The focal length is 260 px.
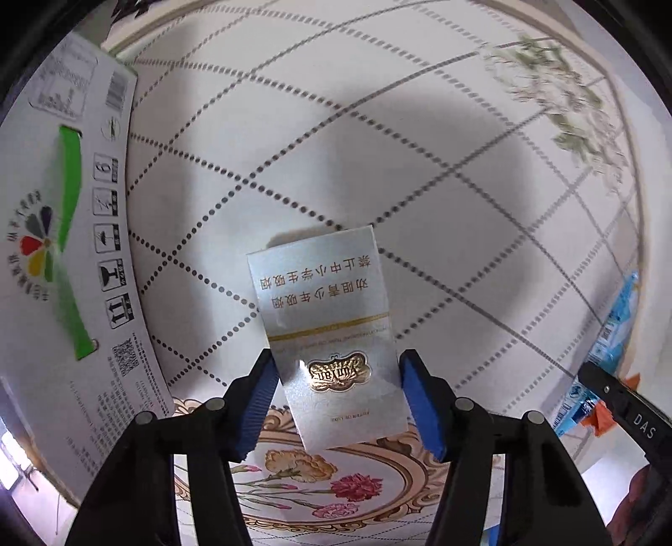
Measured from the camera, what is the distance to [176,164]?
0.121m

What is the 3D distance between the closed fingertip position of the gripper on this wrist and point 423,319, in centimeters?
5.3

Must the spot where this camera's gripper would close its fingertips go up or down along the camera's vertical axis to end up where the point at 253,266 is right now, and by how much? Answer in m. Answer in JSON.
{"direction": "up", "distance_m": 0.043}

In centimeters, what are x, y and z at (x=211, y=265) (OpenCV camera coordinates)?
(-7.3, -1.1, 13.5)

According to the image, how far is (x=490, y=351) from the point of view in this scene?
0.149 metres

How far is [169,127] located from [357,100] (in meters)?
0.119

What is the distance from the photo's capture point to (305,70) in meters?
0.112

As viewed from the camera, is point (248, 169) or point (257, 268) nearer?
point (257, 268)

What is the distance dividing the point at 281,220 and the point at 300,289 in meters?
0.047

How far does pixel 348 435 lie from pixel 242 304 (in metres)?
0.091

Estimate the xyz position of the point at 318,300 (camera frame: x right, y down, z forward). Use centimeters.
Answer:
(-0.9, 0.6, 10.5)

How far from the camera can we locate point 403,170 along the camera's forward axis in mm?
128

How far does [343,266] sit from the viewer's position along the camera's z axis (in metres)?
0.104

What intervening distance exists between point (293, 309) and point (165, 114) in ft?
0.511

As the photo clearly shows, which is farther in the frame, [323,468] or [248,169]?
[323,468]

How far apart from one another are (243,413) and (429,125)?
0.539 feet

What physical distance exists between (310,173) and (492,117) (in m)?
0.127

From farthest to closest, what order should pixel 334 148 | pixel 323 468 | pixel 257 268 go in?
pixel 323 468, pixel 334 148, pixel 257 268

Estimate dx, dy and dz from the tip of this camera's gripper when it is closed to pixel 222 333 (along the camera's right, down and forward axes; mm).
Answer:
(-70, -6, 11)

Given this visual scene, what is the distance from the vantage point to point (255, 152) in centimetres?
12.3

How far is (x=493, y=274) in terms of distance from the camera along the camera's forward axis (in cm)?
14.2

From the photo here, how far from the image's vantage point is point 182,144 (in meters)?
0.119

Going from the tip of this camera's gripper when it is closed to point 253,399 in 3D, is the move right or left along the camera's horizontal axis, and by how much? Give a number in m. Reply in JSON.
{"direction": "left", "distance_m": 0.029}

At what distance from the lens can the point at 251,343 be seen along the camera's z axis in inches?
5.64

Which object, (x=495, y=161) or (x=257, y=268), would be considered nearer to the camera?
(x=257, y=268)

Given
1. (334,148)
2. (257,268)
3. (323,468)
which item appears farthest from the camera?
(323,468)

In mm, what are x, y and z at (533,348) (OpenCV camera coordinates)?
(147, 48, 150)
